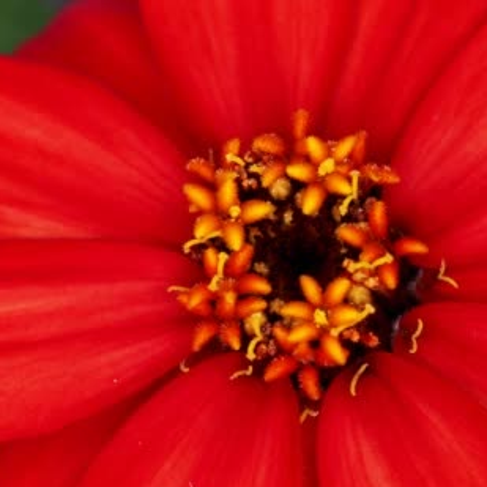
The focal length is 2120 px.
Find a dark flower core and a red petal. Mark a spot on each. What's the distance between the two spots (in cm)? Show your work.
Dark flower core: at (298, 256), depth ≈ 11.7 cm
Red petal: at (14, 336), depth ≈ 11.0 cm
Difference in the image plane ≈ 1.6 cm
Depth difference = 11.7 - 11.0 = 0.7 cm
Distance = √(difference in the image plane² + depth difference²) = √(1.6² + 0.7²) = 1.7 cm
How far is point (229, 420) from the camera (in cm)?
11.0
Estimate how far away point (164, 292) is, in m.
0.113
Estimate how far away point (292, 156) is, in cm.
11.4
